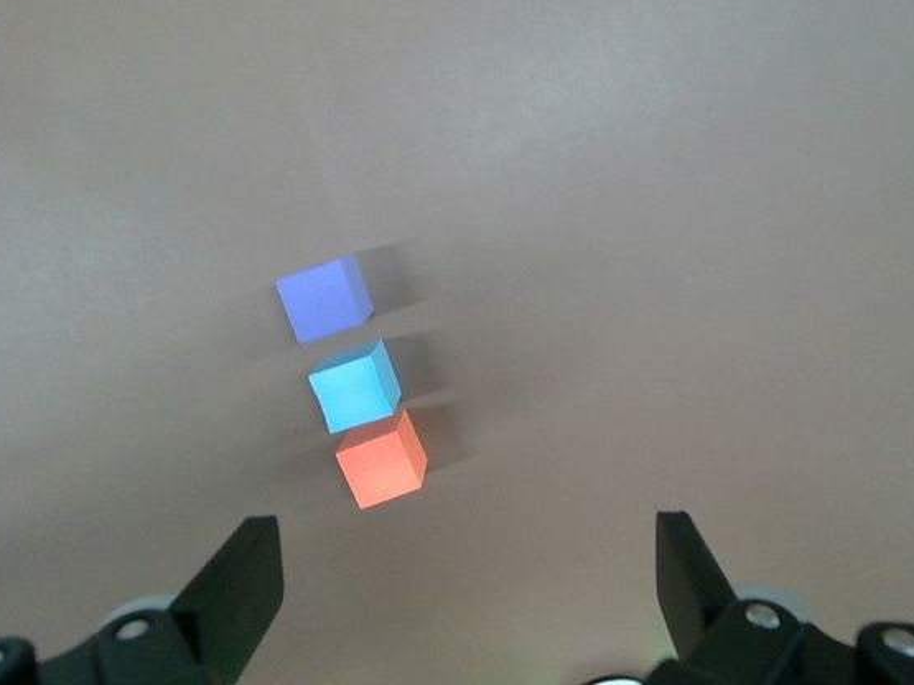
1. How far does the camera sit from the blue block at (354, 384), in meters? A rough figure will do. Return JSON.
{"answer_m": 0.57}
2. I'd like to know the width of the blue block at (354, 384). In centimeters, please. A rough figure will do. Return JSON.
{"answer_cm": 7}
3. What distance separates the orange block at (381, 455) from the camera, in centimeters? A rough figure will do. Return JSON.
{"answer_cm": 59}
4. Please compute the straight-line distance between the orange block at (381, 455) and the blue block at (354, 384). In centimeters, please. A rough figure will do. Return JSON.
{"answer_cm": 7}
